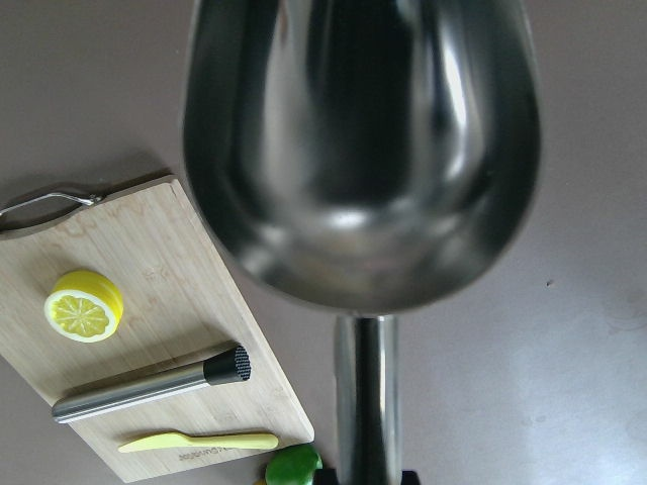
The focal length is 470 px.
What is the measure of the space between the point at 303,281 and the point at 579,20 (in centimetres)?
30.5

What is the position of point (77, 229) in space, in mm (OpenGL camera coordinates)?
(-197, 9, -372)

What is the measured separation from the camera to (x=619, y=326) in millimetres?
457

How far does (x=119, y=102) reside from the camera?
1.110 feet

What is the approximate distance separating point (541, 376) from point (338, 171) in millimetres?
456

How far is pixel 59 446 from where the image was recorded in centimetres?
53.5

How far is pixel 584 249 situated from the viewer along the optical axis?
16.13 inches

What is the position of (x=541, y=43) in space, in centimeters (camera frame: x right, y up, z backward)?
(15.0, 13.7, -32.3)

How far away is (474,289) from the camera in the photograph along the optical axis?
1.414 feet

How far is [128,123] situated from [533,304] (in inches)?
15.10

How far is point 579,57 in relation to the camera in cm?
32.8

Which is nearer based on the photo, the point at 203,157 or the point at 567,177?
the point at 203,157

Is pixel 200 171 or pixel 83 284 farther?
pixel 83 284

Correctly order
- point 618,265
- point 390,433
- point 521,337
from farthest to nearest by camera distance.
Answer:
point 521,337 → point 618,265 → point 390,433

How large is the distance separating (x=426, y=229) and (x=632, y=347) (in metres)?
0.456

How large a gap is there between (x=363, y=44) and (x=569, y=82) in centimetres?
27.7

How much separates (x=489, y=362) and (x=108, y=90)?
42.3cm

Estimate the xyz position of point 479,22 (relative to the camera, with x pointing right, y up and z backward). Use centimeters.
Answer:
(5.2, 7.4, -15.7)

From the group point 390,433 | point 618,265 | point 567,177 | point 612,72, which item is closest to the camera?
point 390,433

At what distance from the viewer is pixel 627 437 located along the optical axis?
0.545 metres

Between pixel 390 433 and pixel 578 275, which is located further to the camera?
pixel 578 275

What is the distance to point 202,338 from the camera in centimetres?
43.3

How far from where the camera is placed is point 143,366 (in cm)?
44.7
